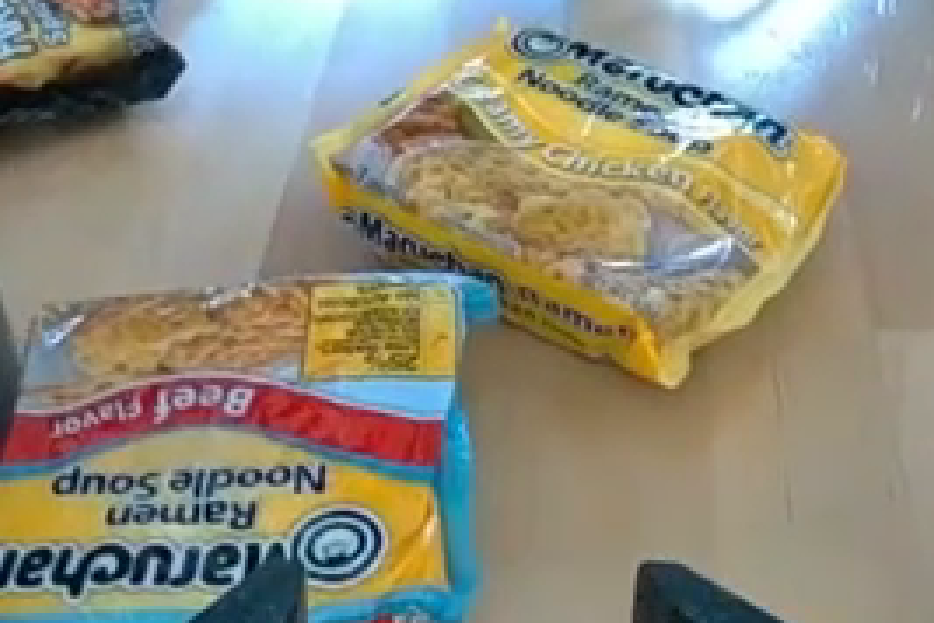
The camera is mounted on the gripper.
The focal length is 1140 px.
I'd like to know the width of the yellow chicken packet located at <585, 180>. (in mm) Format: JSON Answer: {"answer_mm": 137}
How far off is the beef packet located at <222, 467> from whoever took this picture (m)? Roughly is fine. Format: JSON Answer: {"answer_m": 0.28}
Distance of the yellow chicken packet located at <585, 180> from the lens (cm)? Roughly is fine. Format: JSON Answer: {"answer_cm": 33}
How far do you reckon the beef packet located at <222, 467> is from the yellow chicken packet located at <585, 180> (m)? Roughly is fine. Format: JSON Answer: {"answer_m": 0.14}
